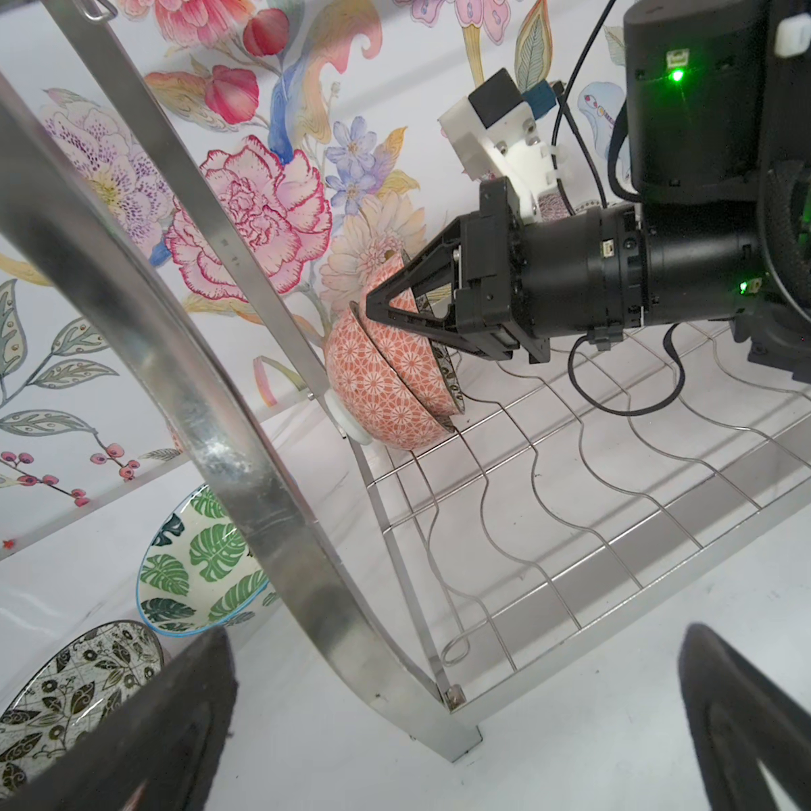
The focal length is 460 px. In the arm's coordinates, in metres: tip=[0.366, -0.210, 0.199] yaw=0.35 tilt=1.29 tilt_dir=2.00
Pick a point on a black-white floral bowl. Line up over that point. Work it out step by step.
Black-white floral bowl: pixel (60, 694)
Going straight down, the gripper lands at: (563, 798)
Error right in the picture ≈ -0.307 m
Error up in the picture ≈ 0.054 m
Picture right, in the arm's axes = (cos(yaw), sin(yaw)) = (cos(0.35), sin(0.35)) = (0.939, 0.343)
Picture up, in the arm's axes = (-sin(yaw), cos(yaw)) = (-0.343, 0.939)
Move = error right · picture right + error up · picture up = -0.307 · (0.939, 0.343) + 0.054 · (-0.343, 0.939) = (-0.307, -0.055) m
Target = tip + move = (0.366, -0.210) + (-0.307, -0.055) = (0.059, -0.265) m
Distance to move = √((-0.307)² + (-0.055)²) = 0.312 m
Already lined up (within 0.02 m)? 0.312 ≥ 0.02, so no
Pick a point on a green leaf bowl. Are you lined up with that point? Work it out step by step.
Green leaf bowl: pixel (199, 562)
Going straight down, the gripper lands at: (563, 798)
Error right in the picture ≈ -0.253 m
Error up in the picture ≈ 0.137 m
Picture right, in the arm's axes = (cos(yaw), sin(yaw)) = (cos(0.35), sin(0.35)) = (0.939, 0.343)
Picture up, in the arm's axes = (-sin(yaw), cos(yaw)) = (-0.343, 0.939)
Move = error right · picture right + error up · picture up = -0.253 · (0.939, 0.343) + 0.137 · (-0.343, 0.939) = (-0.285, 0.042) m
Target = tip + move = (0.366, -0.210) + (-0.285, 0.042) = (0.081, -0.168) m
Distance to move = √((-0.285)² + 0.042²) = 0.288 m
Lined up (within 0.02 m)? 0.288 ≥ 0.02, so no
